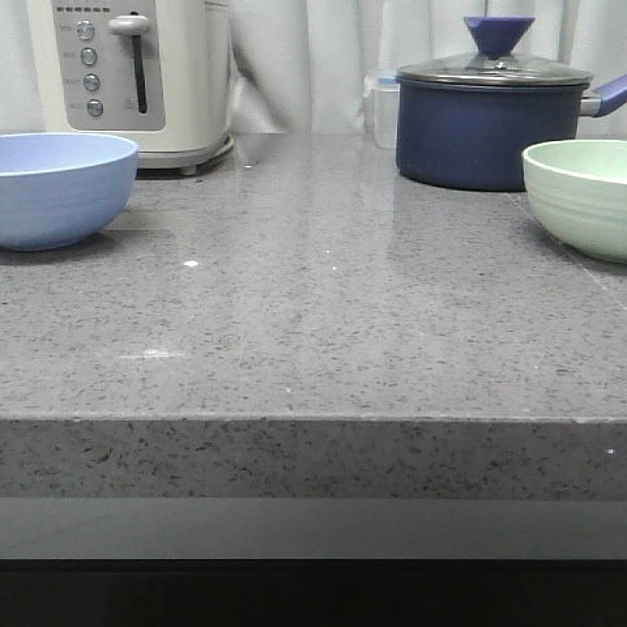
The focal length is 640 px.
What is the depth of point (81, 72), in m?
0.542
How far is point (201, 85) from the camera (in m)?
0.573
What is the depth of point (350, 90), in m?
0.806
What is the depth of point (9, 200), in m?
0.360
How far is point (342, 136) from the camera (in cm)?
83.0
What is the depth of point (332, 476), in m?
0.254
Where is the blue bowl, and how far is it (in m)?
(7, 191), 0.356 m
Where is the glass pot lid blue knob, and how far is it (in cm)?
(498, 37), 55.3 cm
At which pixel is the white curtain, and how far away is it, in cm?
(297, 65), 83.8 cm
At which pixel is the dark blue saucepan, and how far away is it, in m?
(470, 123), 0.525 m
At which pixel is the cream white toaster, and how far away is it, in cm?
(154, 75), 54.4 cm
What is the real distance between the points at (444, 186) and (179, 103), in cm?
24.1
